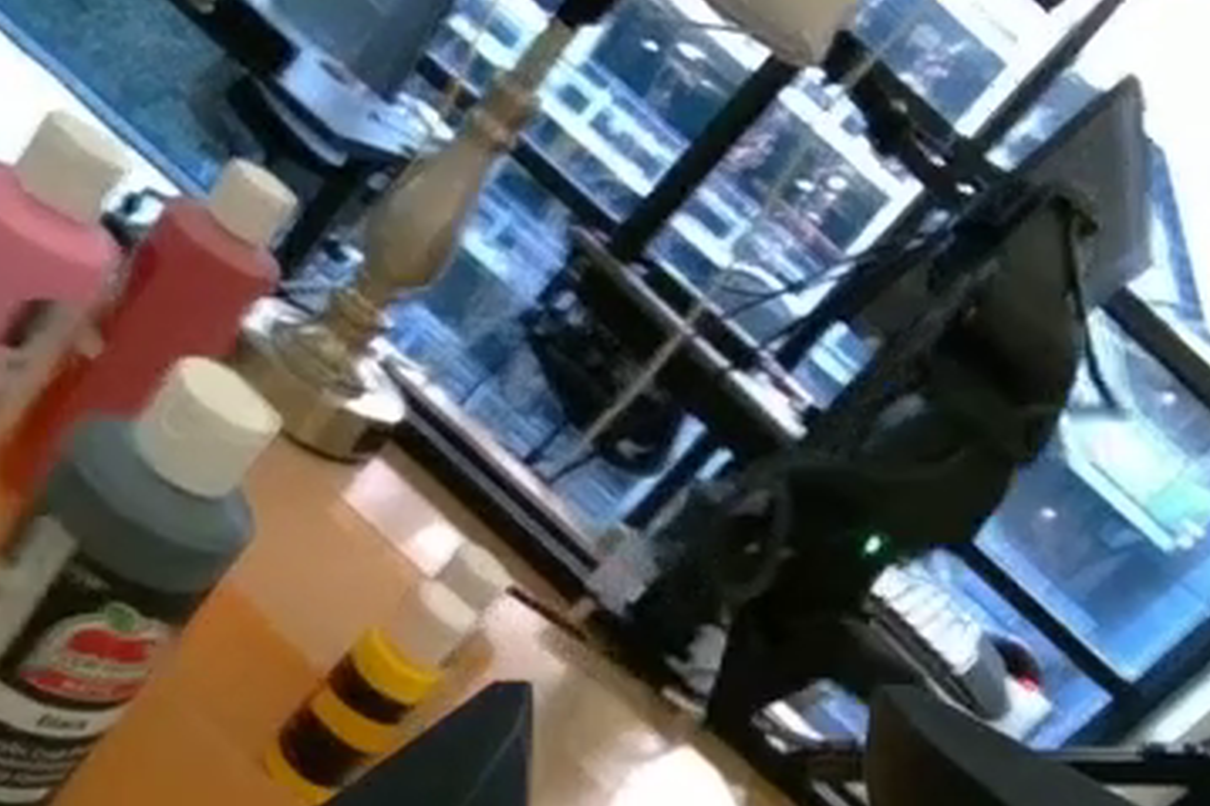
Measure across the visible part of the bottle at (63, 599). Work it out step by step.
Real size: about 4.4 cm
Edge pixels: (1, 554), (154, 665)
Apparent size = sqrt((154 - 1)^2 + (665 - 554)^2) = 189 px
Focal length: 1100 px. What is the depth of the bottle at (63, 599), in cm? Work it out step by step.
Depth = focal length * real size / apparent size = 1100 * 4.4 / 189 = 25.6 cm
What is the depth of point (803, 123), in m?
3.354
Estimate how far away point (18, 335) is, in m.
0.328
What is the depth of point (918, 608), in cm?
126.7
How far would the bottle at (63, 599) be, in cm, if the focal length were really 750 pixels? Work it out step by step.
Depth = focal length * real size / apparent size = 750 * 4.4 / 189 = 17.5 cm
